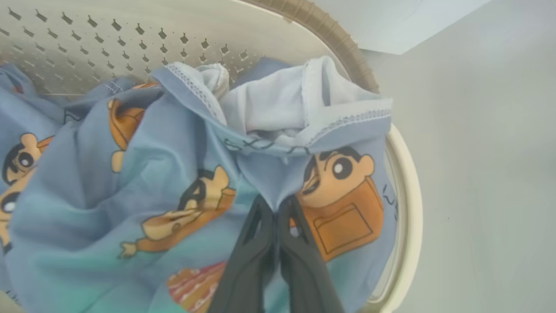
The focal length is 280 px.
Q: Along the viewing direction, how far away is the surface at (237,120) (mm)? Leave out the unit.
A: 115
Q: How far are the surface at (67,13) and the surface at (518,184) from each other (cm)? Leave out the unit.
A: 55
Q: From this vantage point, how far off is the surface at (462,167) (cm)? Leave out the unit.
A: 37
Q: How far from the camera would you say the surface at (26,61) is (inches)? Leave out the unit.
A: 7
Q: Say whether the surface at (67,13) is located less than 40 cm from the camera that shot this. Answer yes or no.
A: yes
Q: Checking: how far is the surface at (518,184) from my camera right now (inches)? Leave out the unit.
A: 16
